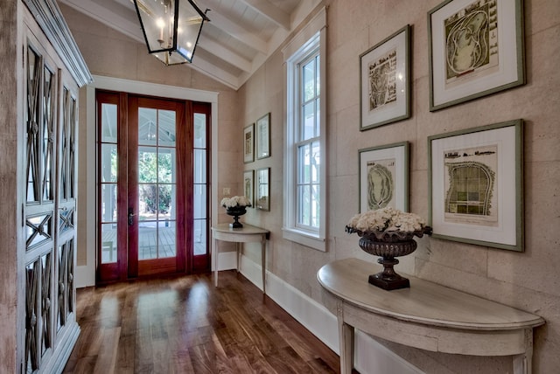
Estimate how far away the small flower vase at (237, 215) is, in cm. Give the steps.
Edges: (236, 205), (236, 228)
Physical size: about 29.6 cm
Apparent size = 228 - 205 = 23 px
Focal length: about 290 px
Distance from the camera = focal length * physical size / apparent size = 290 * 29.6 / 23 = 373.2 cm
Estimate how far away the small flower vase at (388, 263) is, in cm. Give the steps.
Edges: (358, 244), (417, 244)
Physical size: about 29.0 cm
Apparent size = 417 - 358 = 59 px
Distance from the camera = focal length * physical size / apparent size = 290 * 29.0 / 59 = 142.5 cm
